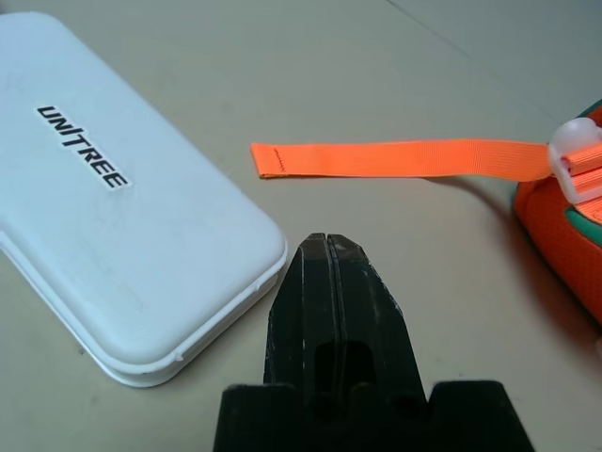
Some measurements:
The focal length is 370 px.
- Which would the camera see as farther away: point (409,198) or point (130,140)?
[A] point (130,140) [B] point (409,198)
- [B]
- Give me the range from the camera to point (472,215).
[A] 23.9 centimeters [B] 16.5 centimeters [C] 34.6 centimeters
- [A]
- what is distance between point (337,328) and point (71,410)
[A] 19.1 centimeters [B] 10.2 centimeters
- [B]
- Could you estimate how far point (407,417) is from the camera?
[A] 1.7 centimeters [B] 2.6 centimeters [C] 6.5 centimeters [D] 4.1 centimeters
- [C]
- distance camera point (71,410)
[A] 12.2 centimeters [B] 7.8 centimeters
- [A]
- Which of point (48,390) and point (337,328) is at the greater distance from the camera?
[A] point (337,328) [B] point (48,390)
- [B]
